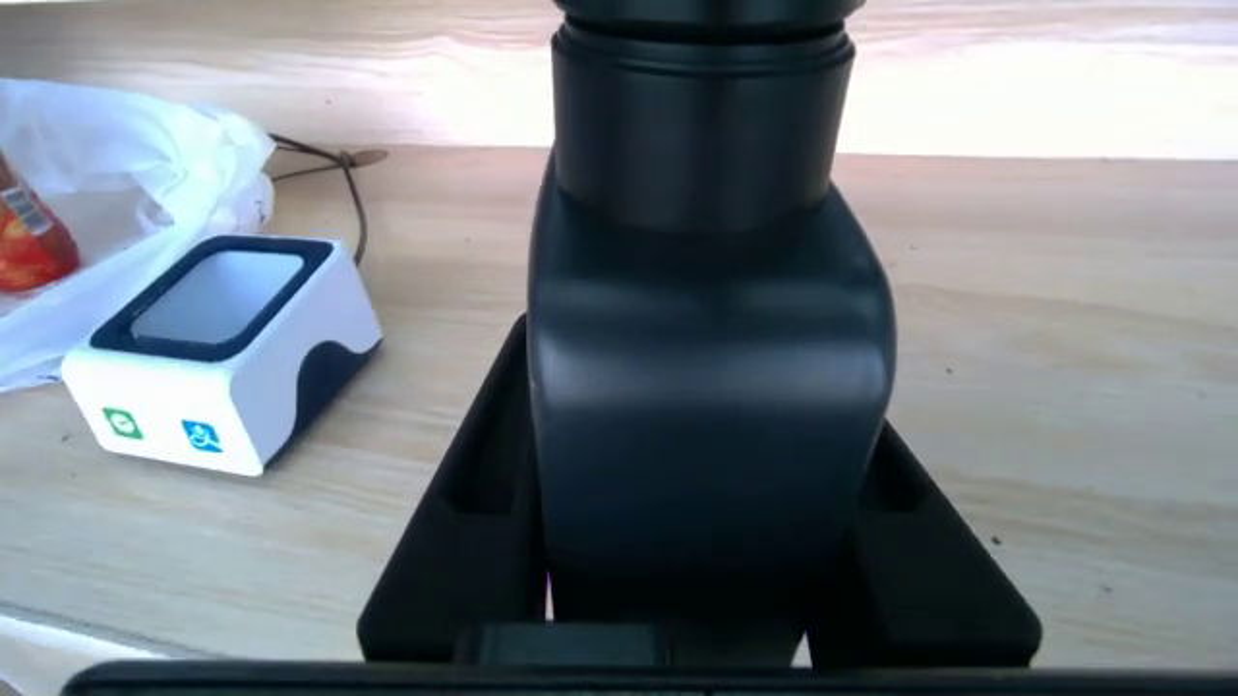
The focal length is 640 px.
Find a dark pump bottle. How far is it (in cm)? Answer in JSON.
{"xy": [710, 306], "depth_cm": 6.2}
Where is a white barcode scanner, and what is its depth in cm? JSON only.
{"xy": [207, 374], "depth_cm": 26.6}
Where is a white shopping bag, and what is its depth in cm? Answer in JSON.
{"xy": [140, 163], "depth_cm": 52.5}
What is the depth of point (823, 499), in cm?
7.1
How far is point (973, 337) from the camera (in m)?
0.337
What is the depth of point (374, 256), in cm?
46.6
